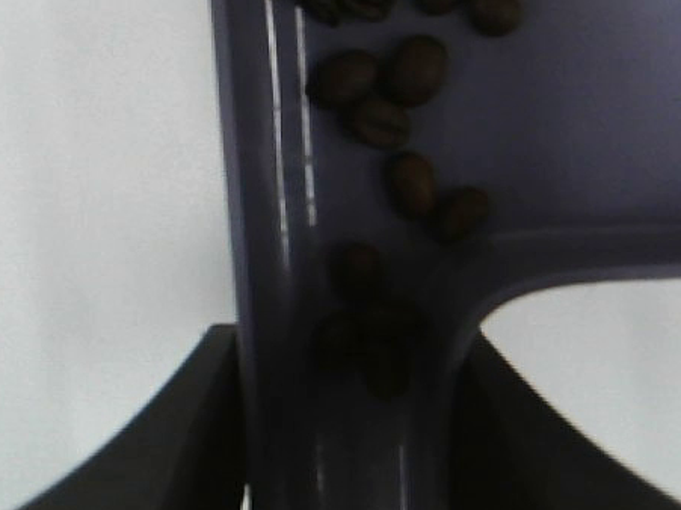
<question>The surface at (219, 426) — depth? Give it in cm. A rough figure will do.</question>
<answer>The camera is 10 cm from the surface at (219, 426).</answer>
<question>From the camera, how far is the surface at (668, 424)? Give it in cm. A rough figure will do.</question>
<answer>20 cm, roughly.</answer>
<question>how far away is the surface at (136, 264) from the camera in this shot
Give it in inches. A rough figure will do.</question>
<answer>I'd say 7 in.</answer>
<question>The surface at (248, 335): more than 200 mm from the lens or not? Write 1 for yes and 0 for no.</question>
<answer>0</answer>
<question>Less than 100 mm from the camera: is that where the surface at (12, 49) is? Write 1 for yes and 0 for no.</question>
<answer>0</answer>
